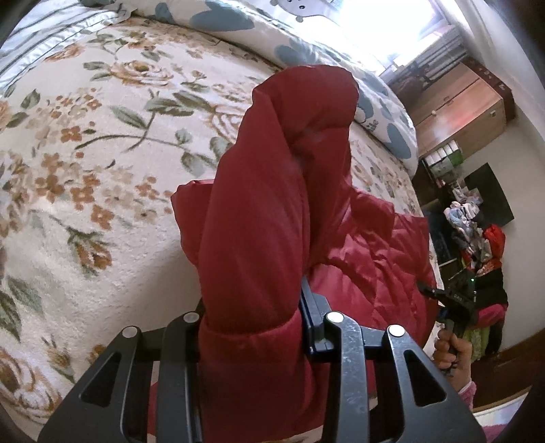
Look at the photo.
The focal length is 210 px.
Which is the closer of the two, the spot at pixel (93,290) or the spot at pixel (318,321)? -> the spot at pixel (318,321)
Say the depth of the red padded jacket located at (259,211). A rough figure will do. -> 3 inches
Depth to the bed located at (102,204), please. A rough figure will do. -> 7 inches
Give the depth of the white quilt located at (342,62) relative to the camera. A rough figure will do. -> 29 inches
Can you tell how far the spot at pixel (330,146) is from the camera? A rough figure will do. -> 5 inches
which one is more distant the spot at pixel (227,131) or the spot at pixel (395,156) -> the spot at pixel (395,156)
Which is closer to the camera if you compare the spot at pixel (222,204) and the spot at pixel (355,148)? -> the spot at pixel (222,204)
For the log: distance between the red padded jacket located at (259,211) and the spot at pixel (318,321)? A rough figure will do. -> 2 inches
